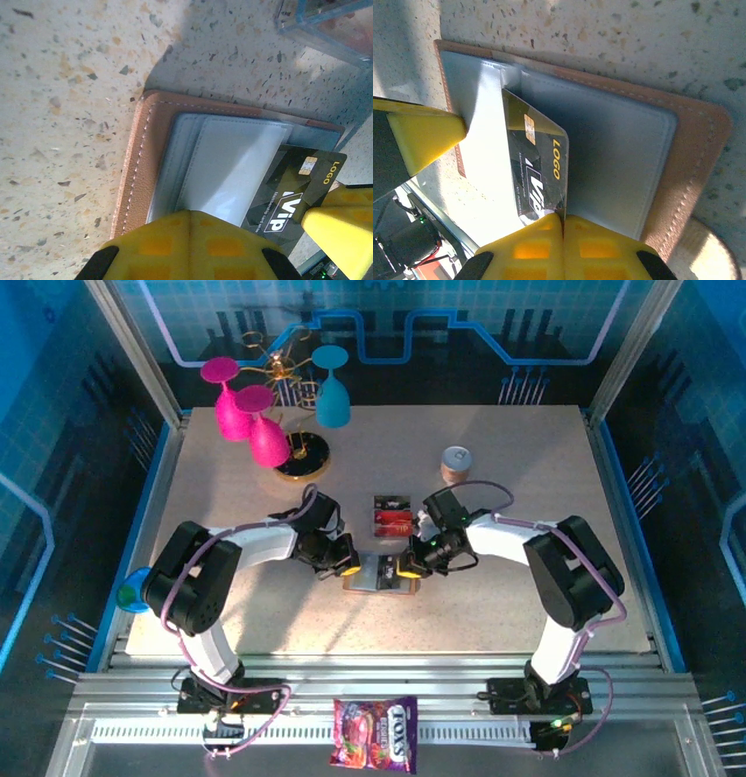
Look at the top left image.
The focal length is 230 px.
[request] How much distance separates the camera from point x=321, y=242? Answer in a sentence.
[reply] From where the picture was taken, point x=321, y=242 is about 135 millimeters away.
[request] How much distance separates the camera from the card holder seen at x=135, y=175? Answer in a sentence.
[reply] From where the picture was taken, the card holder seen at x=135, y=175 is about 76 millimeters away.
[request] How much distance separates the camera from point x=78, y=185? Answer in a sentence.
[reply] From where the picture was taken, point x=78, y=185 is about 69 millimeters away.
[request] How much distance separates the camera from point x=326, y=39? Answer in a sentence.
[reply] From where the picture was taken, point x=326, y=39 is about 109 millimeters away.
[request] How much distance separates the camera from point x=275, y=241? Answer in a sentence.
[reply] From where the picture was taken, point x=275, y=241 is about 145 millimeters away.
[request] How much distance separates the camera from point x=242, y=9? Answer in a sentence.
[reply] From where the picture was taken, point x=242, y=9 is about 74 millimeters away.
